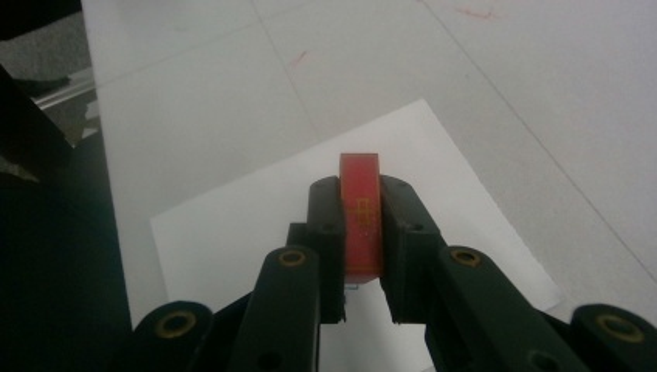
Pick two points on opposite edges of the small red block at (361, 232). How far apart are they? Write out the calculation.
Real size ~ 3.7 cm
Edges: (359, 153), (363, 282)
Apparent size = sqrt((363 - 359)**2 + (282 - 153)**2) = 129 px
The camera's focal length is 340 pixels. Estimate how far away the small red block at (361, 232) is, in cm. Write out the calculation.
Depth = focal length * real size / apparent size = 340 * 3.7 / 129 = 9.8 cm
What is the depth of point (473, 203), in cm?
14.8
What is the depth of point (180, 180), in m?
0.169
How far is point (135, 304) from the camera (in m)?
0.146
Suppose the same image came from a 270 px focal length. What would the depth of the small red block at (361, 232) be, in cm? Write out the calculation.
Depth = focal length * real size / apparent size = 270 * 3.7 / 129 = 7.7 cm
